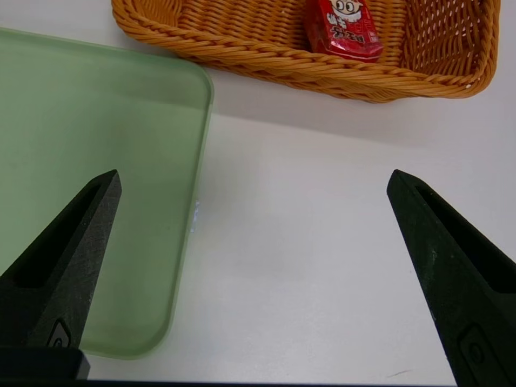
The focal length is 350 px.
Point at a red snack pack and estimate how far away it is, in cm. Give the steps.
Location: (339, 22)
Edge pixels: (306, 31), (376, 31)
Apparent size = 376 - 306 = 70 px
Real size ~ 5.9 cm
Distance from the camera = focal length * real size / apparent size = 350 * 5.9 / 70 = 29.5 cm
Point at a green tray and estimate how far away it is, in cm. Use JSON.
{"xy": [17, 111], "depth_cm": 32.5}
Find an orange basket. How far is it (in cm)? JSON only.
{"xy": [410, 73], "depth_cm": 26.0}
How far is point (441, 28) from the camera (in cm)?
31.2
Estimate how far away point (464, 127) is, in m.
0.35
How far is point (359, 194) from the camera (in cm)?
32.6
